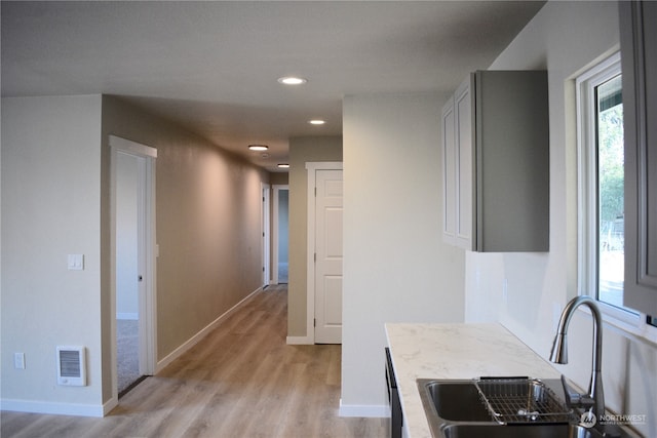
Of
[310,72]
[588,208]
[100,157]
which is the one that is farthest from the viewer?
[100,157]

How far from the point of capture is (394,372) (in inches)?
70.2

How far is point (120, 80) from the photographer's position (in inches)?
118

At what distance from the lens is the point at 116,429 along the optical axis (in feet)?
10.3

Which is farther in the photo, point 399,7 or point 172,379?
point 172,379

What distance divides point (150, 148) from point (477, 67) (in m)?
2.80

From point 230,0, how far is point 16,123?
252 cm

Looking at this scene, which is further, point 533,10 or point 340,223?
point 340,223

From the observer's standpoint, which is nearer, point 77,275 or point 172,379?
point 77,275

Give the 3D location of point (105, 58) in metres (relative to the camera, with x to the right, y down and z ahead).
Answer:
(-1.26, -0.90, 2.57)

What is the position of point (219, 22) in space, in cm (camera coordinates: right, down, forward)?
(-49, -89, 206)

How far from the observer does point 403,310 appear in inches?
134

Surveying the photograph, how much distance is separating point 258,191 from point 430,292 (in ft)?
17.9

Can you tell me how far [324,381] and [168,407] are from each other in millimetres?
1347

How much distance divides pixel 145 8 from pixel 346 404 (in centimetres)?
289

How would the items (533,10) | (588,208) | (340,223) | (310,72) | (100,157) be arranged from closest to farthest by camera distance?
(588,208)
(533,10)
(310,72)
(100,157)
(340,223)

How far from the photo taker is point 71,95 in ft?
11.0

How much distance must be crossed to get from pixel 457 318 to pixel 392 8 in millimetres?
2288

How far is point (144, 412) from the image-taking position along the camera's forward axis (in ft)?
11.2

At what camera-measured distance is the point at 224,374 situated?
4.24 meters

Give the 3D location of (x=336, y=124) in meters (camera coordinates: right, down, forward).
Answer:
(0.08, -0.94, 4.54)

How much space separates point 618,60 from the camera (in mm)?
1419

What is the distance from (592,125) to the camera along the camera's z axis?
5.34 feet
